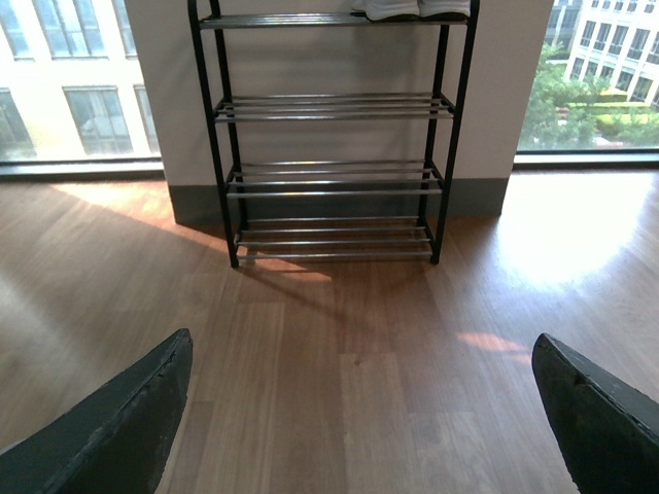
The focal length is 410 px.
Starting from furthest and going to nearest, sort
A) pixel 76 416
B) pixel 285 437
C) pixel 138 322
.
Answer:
1. pixel 138 322
2. pixel 285 437
3. pixel 76 416

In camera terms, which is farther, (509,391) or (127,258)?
(127,258)

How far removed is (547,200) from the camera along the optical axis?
127.5 centimetres

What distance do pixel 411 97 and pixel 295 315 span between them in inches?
23.60

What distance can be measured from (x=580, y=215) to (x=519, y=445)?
2.746ft

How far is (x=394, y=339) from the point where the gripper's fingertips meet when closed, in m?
0.711

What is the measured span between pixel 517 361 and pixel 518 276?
0.277 meters

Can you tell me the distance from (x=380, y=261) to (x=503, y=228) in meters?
0.392

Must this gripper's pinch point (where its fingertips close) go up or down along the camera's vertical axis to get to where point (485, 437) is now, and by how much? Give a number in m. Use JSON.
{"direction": "down", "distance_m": 0.259}

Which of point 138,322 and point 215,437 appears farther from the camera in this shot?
point 138,322

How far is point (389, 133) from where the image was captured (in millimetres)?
1093

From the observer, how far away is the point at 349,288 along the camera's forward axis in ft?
3.005

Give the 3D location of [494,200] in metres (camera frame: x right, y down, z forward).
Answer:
(0.482, -0.152, 1.194)

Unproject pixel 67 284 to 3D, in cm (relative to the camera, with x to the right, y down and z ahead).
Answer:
(-60.3, 7.5, 93.4)

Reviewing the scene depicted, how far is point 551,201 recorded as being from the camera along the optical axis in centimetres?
127.5

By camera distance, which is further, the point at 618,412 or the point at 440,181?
the point at 440,181

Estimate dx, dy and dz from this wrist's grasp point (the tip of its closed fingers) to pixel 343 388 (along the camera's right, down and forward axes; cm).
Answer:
(1.5, 20.9, 59.2)

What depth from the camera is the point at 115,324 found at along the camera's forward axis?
0.821 m

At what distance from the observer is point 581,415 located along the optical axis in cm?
8.2

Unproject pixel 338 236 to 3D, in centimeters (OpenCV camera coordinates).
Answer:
(2.3, -4.3, 111.4)

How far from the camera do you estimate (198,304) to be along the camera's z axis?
87.3 cm

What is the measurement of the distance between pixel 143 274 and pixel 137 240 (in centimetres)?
16.7

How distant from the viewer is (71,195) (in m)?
1.325

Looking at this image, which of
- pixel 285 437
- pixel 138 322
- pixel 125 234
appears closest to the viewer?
pixel 285 437

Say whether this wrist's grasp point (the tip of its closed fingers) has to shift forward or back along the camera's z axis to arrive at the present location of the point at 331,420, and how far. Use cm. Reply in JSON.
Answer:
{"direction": "forward", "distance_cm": 54.3}

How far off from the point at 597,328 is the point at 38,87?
1695 mm

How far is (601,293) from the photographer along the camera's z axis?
0.897m
